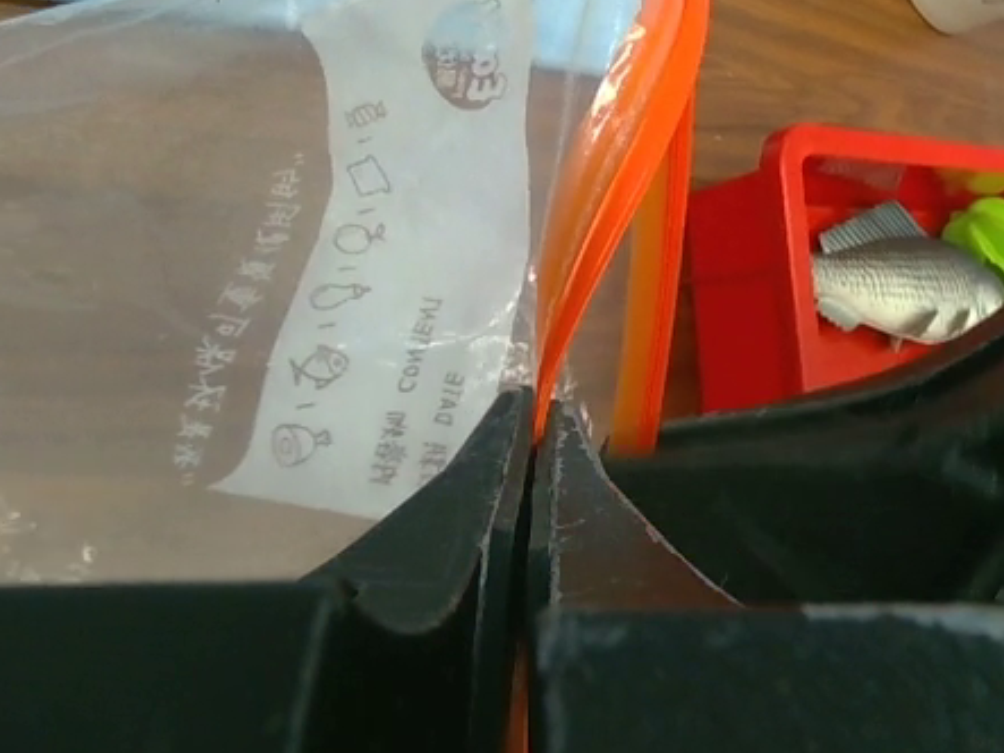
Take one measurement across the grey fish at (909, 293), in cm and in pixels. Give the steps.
Physical size ≈ 5.6 cm
Edges: (909, 237), (909, 339)
Size in pixels = 339 - 237 = 102 px
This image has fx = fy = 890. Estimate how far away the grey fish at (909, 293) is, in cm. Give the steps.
Depth = focal length × physical size / size in pixels = 890 × 5.6 / 102 = 48.9 cm
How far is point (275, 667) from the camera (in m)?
0.03
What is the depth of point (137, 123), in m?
0.28
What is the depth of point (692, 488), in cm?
19.4
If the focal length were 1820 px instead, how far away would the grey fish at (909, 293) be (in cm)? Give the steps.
Depth = focal length × physical size / size in pixels = 1820 × 5.6 / 102 = 99.9 cm
